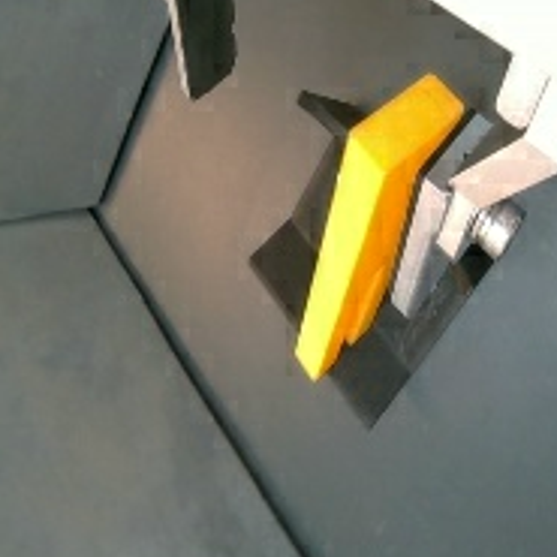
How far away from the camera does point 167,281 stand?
0.431 metres

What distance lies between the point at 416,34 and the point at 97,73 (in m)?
0.268

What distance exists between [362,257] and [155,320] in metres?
0.269

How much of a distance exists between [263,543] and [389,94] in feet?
0.890

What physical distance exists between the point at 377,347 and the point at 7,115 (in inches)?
14.00

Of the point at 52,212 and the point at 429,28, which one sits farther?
the point at 52,212

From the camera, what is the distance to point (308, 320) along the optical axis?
0.896ft

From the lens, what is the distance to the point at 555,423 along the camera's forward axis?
0.278 metres

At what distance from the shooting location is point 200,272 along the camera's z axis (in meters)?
0.409

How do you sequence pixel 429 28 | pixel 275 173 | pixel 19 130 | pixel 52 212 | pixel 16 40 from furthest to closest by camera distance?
pixel 52 212, pixel 19 130, pixel 16 40, pixel 275 173, pixel 429 28

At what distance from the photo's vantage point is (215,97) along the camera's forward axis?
38.0cm

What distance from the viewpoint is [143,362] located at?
1.384 feet

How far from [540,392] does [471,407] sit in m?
0.041

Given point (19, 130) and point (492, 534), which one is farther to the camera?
point (19, 130)

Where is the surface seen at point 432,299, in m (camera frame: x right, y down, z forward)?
(0.098, 0.010, 0.300)

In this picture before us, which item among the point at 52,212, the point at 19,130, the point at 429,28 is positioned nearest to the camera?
the point at 429,28

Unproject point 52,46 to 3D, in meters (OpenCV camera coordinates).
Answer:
(-0.191, -0.147, 0.389)

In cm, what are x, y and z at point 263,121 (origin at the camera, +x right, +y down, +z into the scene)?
(-1.2, -9.0, 35.9)

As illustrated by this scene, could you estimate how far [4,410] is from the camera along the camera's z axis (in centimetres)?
40.9

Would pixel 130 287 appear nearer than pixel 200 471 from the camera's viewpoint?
No

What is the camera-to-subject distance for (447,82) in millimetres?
287

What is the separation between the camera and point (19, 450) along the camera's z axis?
39.9 centimetres

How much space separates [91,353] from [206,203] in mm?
148
